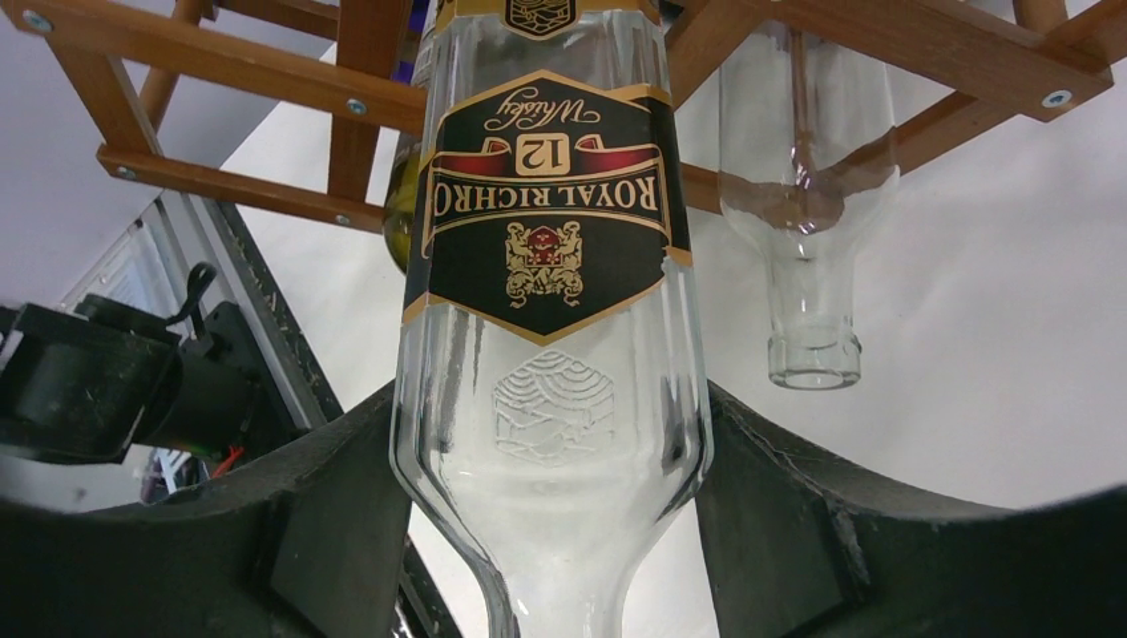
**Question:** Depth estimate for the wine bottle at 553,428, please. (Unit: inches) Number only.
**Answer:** 4.2

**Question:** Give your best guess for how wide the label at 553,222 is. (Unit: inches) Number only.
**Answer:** 2.4

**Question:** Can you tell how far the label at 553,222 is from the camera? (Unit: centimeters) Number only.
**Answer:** 12.3

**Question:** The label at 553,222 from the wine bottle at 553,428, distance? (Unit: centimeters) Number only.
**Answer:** 4.4

